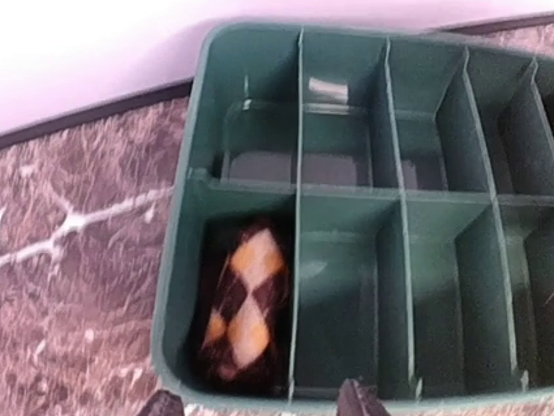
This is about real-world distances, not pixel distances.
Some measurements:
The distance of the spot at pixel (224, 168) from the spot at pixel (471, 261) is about 0.183 m.
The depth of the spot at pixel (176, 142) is 0.334 m.
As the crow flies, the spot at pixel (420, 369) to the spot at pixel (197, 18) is 0.297 m.
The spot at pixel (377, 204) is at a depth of 0.249 m.
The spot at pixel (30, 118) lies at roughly 0.342 m from the camera.
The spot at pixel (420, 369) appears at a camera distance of 0.266 m.
